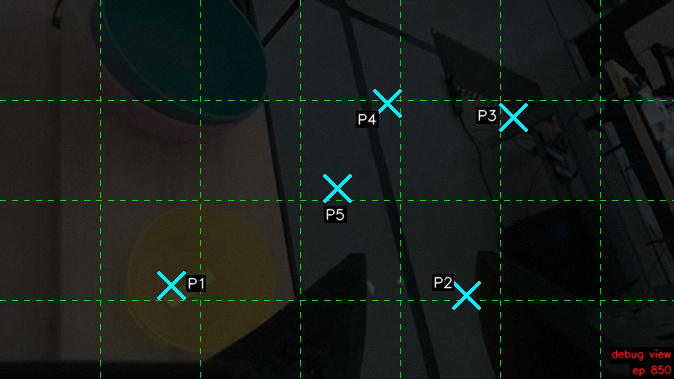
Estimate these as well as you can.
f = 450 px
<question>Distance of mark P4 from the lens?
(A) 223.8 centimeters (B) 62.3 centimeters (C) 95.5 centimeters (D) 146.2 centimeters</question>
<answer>A</answer>
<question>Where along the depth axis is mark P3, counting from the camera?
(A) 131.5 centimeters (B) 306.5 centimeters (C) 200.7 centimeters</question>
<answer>B</answer>
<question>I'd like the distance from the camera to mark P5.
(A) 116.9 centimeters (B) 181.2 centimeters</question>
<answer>B</answer>
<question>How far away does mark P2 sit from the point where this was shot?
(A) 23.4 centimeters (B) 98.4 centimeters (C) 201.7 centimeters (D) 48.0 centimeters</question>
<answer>C</answer>
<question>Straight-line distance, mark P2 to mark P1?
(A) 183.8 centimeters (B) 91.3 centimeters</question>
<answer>A</answer>
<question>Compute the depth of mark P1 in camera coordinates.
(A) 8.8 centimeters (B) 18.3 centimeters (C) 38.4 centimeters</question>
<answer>C</answer>
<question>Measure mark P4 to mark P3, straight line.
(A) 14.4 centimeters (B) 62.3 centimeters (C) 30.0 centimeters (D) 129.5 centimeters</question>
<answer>D</answer>
